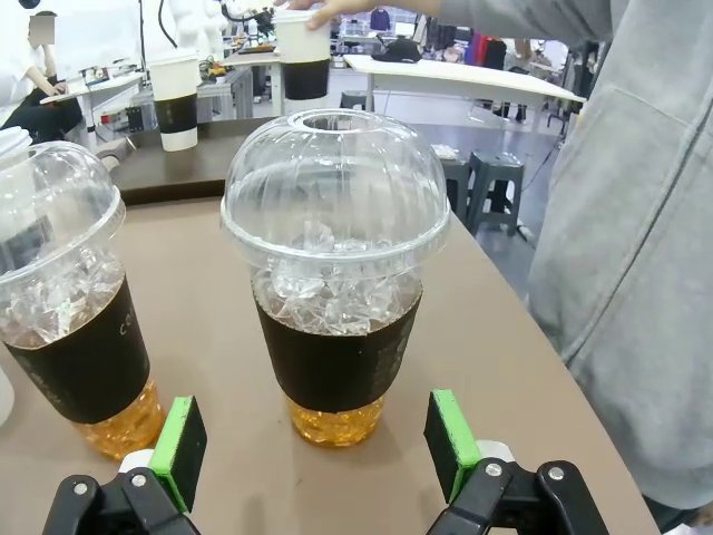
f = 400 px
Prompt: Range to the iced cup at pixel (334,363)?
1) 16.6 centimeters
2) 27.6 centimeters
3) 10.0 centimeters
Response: 1) 16.6 centimeters

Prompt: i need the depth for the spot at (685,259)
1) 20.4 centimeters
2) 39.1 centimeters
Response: 1) 20.4 centimeters

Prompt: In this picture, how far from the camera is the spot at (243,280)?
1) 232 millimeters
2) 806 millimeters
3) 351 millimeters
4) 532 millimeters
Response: 3) 351 millimeters

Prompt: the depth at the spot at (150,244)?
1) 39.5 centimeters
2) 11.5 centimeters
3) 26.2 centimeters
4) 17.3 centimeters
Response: 1) 39.5 centimeters

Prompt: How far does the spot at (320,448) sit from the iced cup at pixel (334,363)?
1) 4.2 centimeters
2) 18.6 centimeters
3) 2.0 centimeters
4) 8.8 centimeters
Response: 4) 8.8 centimeters

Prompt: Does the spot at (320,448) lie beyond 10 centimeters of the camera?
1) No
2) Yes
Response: 2) Yes

